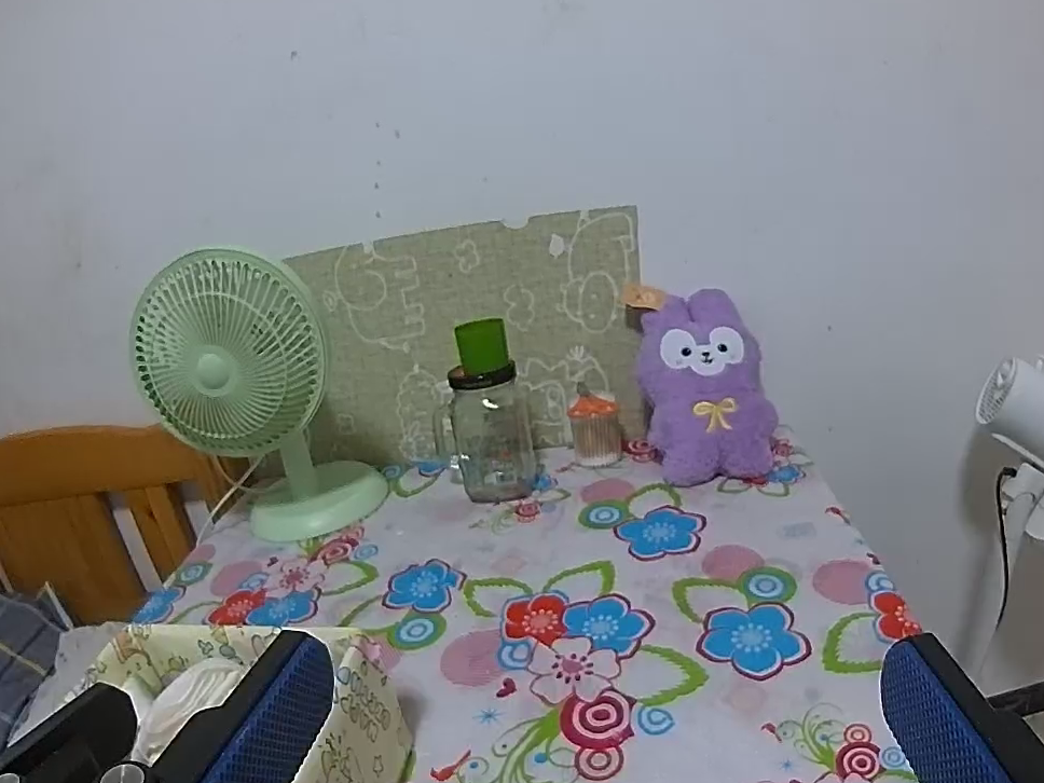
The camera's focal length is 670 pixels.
Is the green fan neither left of the centre nor in the exact middle of the photo? Format: JSON Answer: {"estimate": "no"}
Coming at the green fan from the same side as the purple plush: is that the right or left in the camera image? Format: JSON Answer: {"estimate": "right"}
Someone sees this photo reflected in a mirror. Which half, right or left, should they look at to find the purple plush? Format: JSON Answer: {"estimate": "left"}
